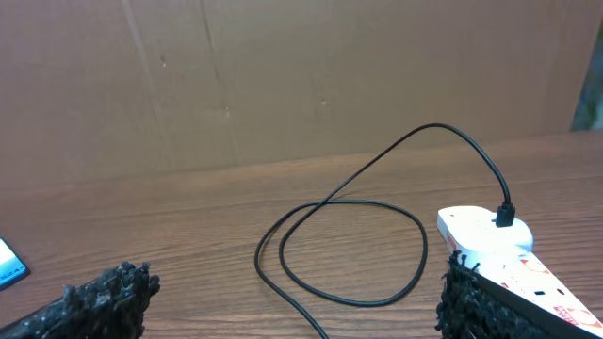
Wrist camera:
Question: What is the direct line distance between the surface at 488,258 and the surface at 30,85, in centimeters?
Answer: About 82 cm, straight-line.

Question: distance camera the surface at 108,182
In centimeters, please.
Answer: Roughly 67 cm from the viewpoint.

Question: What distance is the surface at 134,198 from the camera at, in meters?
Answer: It's about 0.58 m away.

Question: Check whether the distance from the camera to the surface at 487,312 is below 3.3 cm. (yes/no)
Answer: No.

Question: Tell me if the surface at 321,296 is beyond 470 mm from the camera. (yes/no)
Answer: No.

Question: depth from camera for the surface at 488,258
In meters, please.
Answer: Somewhere near 0.28 m.

